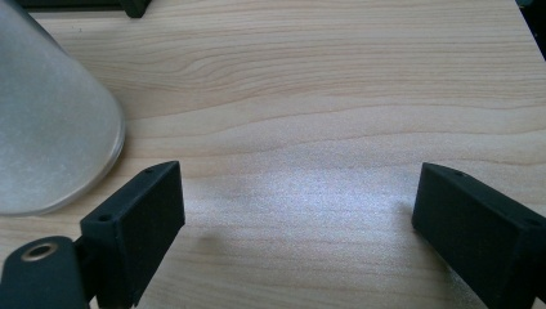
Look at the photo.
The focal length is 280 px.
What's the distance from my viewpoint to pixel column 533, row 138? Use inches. 6.0
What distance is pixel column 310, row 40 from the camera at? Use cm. 21.2
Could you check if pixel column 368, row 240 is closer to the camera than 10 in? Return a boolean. true
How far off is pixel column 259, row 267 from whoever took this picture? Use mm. 134
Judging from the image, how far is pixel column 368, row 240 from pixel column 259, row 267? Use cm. 5.4
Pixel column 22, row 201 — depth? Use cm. 14.1
